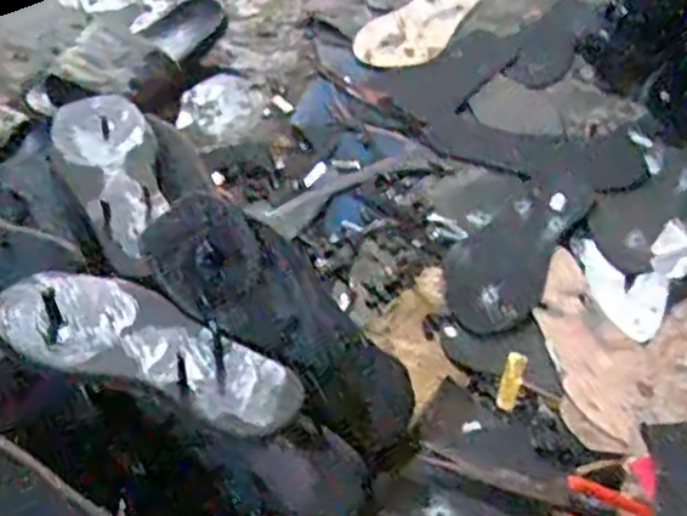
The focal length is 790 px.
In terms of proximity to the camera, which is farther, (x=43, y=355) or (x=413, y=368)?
(x=413, y=368)

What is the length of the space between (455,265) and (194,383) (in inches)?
12.09

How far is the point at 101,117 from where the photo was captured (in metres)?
0.736

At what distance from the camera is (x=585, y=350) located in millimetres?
678

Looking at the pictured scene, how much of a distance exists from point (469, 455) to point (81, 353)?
0.947 ft

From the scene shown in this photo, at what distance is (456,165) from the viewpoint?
0.815 meters

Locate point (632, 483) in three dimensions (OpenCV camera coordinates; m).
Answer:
(0.213, 0.166, 0.576)

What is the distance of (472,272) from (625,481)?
0.227 metres

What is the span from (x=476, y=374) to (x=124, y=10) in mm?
598

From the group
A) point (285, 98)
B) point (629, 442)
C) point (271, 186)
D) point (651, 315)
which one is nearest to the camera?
point (629, 442)

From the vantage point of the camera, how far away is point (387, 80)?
895 millimetres

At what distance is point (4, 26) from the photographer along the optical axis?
92.6 cm

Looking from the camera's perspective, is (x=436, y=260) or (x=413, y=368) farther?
(x=436, y=260)

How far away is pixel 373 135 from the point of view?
839 mm

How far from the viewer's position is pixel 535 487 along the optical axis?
0.577m

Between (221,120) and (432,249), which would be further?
(221,120)

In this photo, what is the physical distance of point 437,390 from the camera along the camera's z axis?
2.073 feet

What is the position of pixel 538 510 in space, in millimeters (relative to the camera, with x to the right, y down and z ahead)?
(140, 181, 562)

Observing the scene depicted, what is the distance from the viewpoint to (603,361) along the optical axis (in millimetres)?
674

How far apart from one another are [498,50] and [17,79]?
0.556 metres

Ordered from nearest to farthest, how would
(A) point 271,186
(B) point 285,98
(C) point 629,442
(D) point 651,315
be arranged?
(C) point 629,442 → (D) point 651,315 → (A) point 271,186 → (B) point 285,98

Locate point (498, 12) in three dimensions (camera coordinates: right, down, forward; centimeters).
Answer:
(19.5, -31.0, 98.4)

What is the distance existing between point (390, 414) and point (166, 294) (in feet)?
0.602
